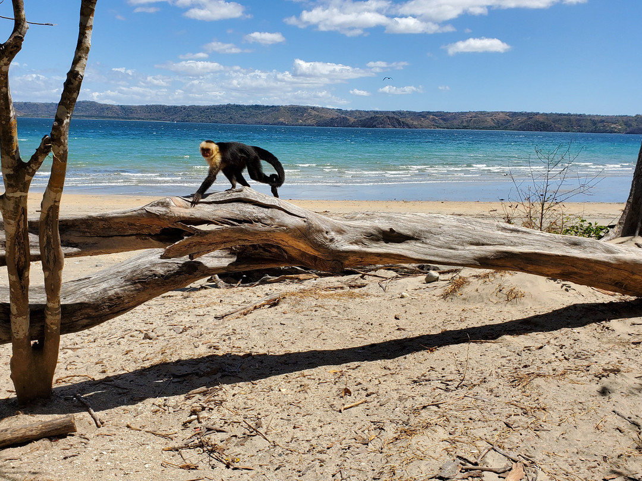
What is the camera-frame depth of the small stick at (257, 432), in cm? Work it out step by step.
Edges: (242, 420), (274, 444)
Real size parallel to the image plane ~ 25.0 cm
Apparent size = sqrt((274 - 242)**2 + (444 - 420)**2) = 40 px
Focal length ~ 510 px
Distance from the camera = focal length * real size / apparent size = 510 * 25.0 / 40 = 318.8 cm
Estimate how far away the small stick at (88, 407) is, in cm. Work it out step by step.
Edges: (77, 393), (101, 426)
Real size parallel to the image plane ~ 28.1 cm
Apparent size = sqrt((101 - 77)**2 + (426 - 393)**2) = 41 px
Distance from the camera = focal length * real size / apparent size = 510 * 28.1 / 41 = 349.5 cm
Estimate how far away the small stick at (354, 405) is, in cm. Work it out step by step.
Edges: (338, 410), (366, 399)
Real size parallel to the image plane ~ 20.3 cm
Apparent size = sqrt((366 - 338)**2 + (410 - 399)**2) = 30 px
Distance from the camera = focal length * real size / apparent size = 510 * 20.3 / 30 = 345.1 cm
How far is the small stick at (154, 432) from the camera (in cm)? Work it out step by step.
Edges: (126, 427), (175, 435)
Real size parallel to the image plane ~ 31.5 cm
Apparent size = sqrt((175 - 126)**2 + (435 - 427)**2) = 50 px
Distance from the camera = focal length * real size / apparent size = 510 * 31.5 / 50 = 321.3 cm
